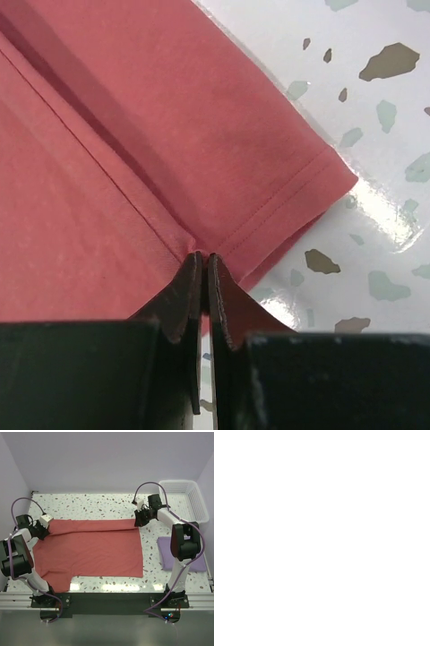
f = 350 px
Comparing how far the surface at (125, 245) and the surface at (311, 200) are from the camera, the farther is the surface at (125, 245).
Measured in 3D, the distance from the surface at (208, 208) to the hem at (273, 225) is 4 cm.
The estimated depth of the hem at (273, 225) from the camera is 18 cm.
